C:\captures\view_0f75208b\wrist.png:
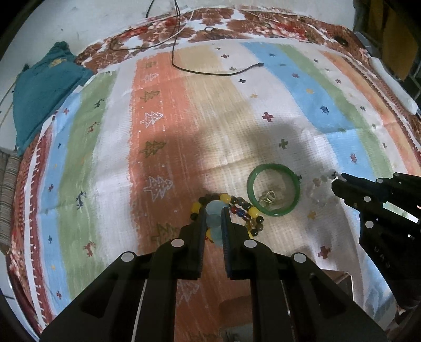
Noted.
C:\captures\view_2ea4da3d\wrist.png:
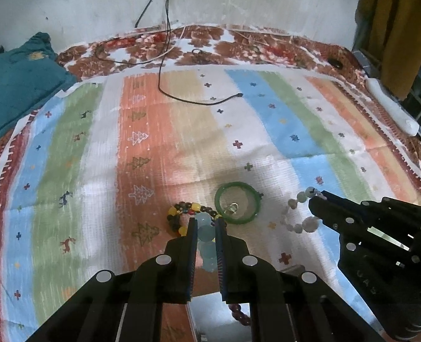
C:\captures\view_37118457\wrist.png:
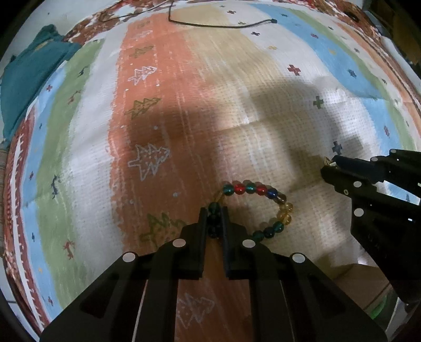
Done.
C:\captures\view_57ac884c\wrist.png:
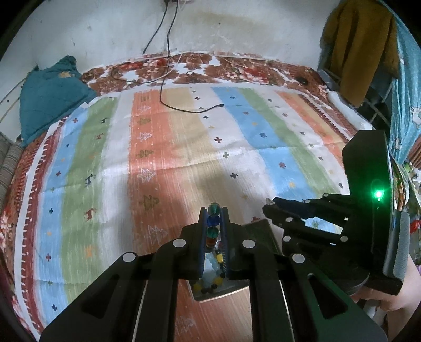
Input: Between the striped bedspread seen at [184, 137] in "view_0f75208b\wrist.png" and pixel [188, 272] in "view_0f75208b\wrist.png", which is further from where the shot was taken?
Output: The striped bedspread seen at [184, 137] in "view_0f75208b\wrist.png"
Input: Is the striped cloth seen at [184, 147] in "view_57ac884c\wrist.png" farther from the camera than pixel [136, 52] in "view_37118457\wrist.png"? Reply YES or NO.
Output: YES
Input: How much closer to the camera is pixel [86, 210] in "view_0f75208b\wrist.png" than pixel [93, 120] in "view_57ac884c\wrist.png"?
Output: 22.2 cm
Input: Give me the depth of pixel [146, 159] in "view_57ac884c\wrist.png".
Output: 35.4 cm
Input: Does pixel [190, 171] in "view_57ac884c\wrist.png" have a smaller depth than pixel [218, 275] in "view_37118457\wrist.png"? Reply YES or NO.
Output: NO
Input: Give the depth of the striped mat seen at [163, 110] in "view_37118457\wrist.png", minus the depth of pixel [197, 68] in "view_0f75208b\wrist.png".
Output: -16.5 cm
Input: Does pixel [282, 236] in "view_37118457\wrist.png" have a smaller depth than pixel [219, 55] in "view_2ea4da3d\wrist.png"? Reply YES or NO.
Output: YES
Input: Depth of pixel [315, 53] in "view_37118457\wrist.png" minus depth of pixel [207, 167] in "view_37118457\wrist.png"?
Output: 3.7 cm
